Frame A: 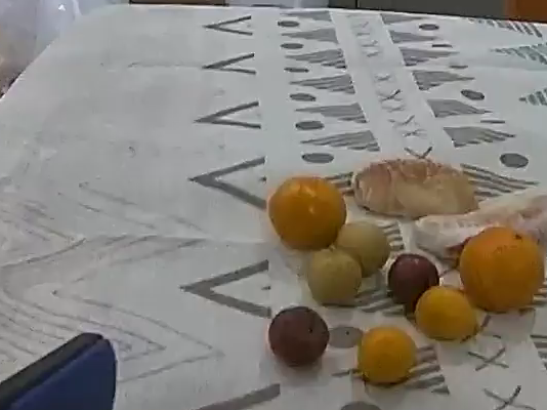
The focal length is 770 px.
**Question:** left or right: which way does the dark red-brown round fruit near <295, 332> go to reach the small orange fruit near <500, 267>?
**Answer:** right

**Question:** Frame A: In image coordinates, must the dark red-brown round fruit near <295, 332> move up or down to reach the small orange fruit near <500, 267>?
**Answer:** up

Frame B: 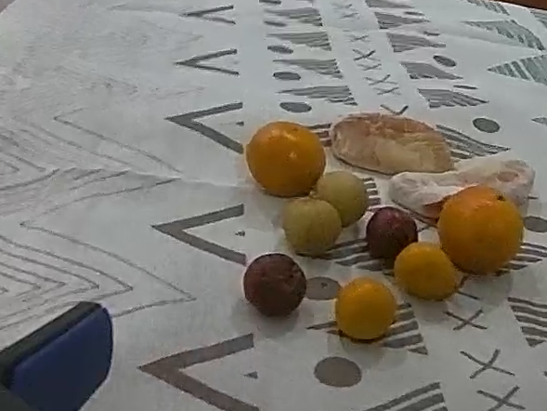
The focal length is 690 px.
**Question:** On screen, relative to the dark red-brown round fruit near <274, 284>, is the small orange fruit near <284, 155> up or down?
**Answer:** up

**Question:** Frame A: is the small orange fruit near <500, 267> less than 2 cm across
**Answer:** no

